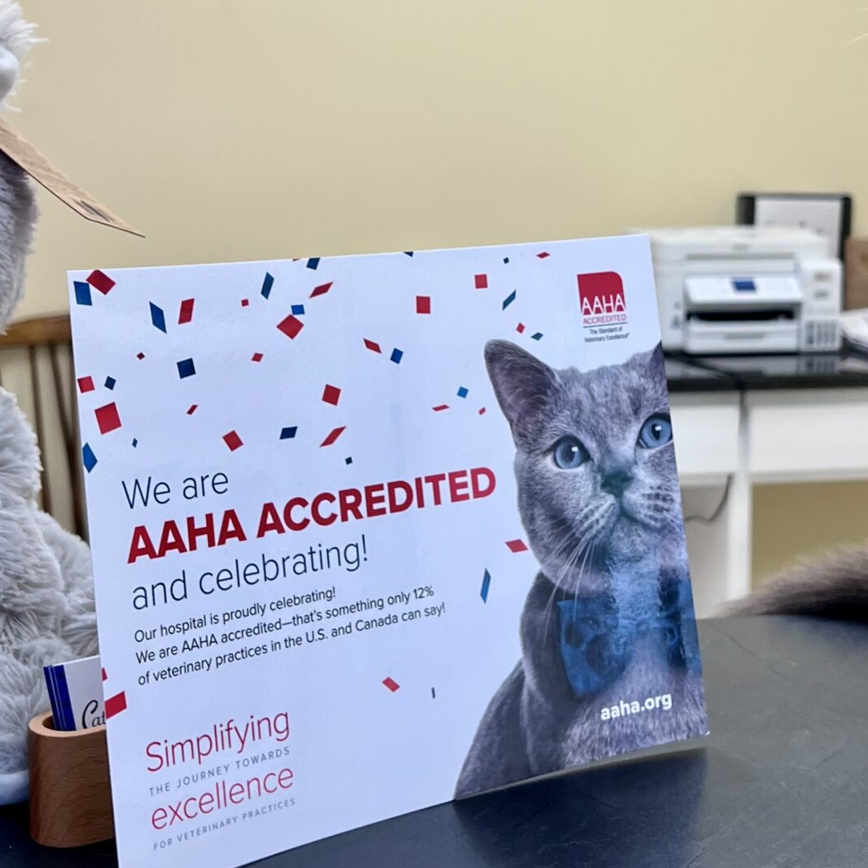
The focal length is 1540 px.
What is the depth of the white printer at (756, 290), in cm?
315.8
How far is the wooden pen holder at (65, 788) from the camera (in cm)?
70.1
